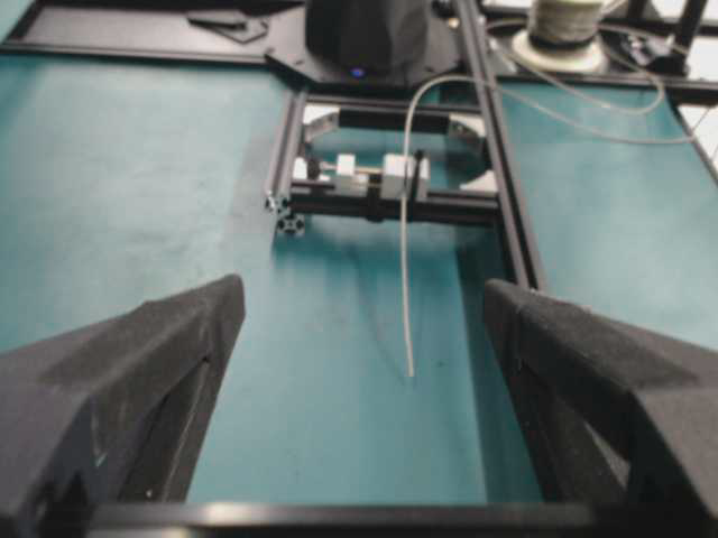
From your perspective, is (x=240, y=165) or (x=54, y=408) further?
(x=240, y=165)

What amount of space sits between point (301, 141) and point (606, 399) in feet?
1.62

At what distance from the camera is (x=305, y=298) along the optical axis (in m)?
0.48

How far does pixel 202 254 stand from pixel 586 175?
0.33 metres

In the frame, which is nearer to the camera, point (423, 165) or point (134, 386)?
point (134, 386)

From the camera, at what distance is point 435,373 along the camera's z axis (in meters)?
0.44

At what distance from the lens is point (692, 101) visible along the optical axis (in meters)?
0.72

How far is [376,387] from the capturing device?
1.397 feet

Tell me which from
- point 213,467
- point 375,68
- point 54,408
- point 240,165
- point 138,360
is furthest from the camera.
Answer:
point 375,68

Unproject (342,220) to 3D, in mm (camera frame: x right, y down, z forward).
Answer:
(-4, -33, 543)

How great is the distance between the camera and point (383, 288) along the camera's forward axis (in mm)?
489

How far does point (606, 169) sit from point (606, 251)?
0.376 feet

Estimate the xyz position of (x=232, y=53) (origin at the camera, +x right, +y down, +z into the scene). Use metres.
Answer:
(-0.118, -0.217, 0.735)

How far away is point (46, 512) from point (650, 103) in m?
0.74

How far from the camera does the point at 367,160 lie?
60.7 centimetres

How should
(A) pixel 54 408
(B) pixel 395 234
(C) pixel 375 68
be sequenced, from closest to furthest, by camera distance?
1. (A) pixel 54 408
2. (B) pixel 395 234
3. (C) pixel 375 68

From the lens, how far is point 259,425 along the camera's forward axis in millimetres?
400

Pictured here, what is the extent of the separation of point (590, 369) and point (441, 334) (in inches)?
14.18

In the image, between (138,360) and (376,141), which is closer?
(138,360)

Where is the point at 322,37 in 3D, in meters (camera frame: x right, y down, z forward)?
(-0.024, -0.222, 0.698)

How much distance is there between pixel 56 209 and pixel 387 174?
0.25 metres

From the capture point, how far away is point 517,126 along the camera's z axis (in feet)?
2.18

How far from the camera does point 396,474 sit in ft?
1.25
